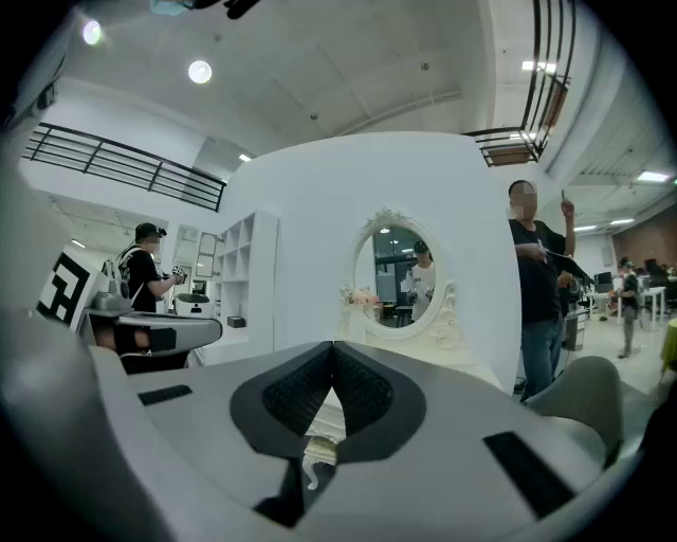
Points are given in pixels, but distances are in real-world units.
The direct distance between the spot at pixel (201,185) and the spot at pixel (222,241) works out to 2.24 metres.
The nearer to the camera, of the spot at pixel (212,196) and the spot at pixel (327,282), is the spot at pixel (327,282).
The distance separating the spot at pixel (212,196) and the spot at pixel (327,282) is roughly 3.48 metres.
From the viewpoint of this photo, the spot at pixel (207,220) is 2.48 metres away.
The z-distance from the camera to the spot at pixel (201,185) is 2.57 metres.
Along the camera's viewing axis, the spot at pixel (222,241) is 1.68 metres out.
